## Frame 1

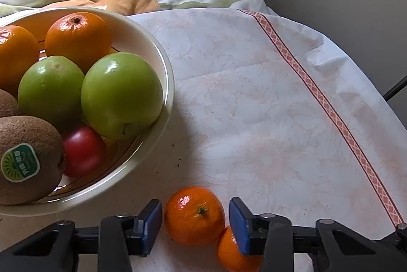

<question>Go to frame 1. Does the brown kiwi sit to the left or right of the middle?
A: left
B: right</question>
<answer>A</answer>
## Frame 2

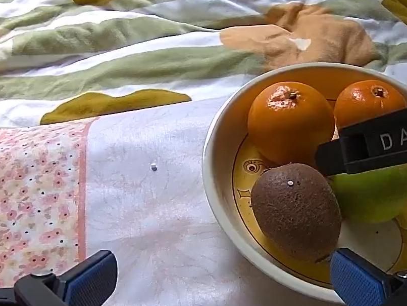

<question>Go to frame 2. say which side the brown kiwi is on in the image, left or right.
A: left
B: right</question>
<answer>B</answer>
